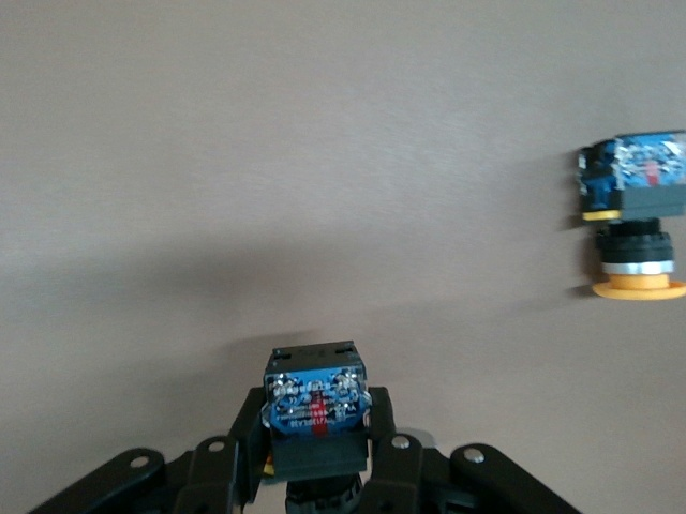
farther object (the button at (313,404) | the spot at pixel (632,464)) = the spot at pixel (632,464)
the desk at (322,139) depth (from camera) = 202 millimeters
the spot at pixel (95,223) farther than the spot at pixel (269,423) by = 60 millimeters
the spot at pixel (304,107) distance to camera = 200 millimeters
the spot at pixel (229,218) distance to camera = 203 millimeters
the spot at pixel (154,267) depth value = 203 millimeters
